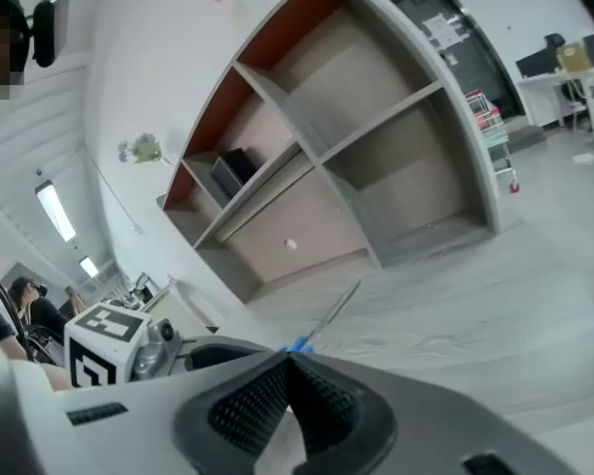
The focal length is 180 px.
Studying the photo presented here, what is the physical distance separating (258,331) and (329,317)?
0.228 meters

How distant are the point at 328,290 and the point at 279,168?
0.316 m

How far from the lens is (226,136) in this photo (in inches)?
18.59

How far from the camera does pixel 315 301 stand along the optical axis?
41.1 centimetres

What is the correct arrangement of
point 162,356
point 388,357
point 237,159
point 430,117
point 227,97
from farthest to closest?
point 237,159
point 227,97
point 430,117
point 388,357
point 162,356

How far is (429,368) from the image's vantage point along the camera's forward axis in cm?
14.9

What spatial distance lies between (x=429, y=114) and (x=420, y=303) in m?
0.338

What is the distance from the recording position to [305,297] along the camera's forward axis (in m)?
0.456

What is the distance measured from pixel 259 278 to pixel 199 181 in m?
0.459

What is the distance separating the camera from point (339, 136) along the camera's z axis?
36.3cm

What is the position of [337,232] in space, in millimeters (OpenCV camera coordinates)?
(110, -14, 501)

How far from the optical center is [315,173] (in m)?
0.438

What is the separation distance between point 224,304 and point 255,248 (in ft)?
2.432

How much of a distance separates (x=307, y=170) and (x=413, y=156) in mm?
231

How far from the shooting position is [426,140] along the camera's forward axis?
0.993 feet

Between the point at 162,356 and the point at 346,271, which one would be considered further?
the point at 346,271

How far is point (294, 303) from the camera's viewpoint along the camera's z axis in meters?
0.462

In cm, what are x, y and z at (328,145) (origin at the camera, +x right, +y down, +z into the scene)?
(6.7, -19.8, 37.7)

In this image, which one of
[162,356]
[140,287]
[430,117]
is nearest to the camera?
[162,356]

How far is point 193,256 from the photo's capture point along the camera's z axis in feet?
3.266

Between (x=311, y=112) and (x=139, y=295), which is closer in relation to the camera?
(x=311, y=112)

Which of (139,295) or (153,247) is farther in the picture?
(139,295)

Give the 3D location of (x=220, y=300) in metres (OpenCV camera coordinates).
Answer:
(-0.533, 0.431, 1.159)
